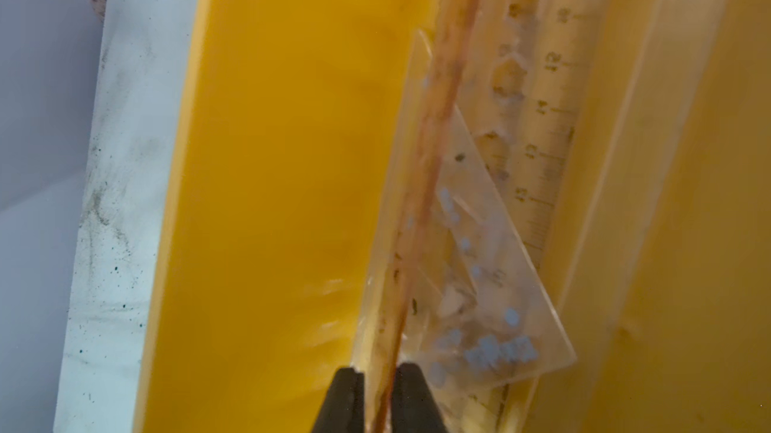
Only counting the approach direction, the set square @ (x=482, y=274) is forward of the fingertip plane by 0.015 m.
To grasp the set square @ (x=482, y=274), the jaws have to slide right.
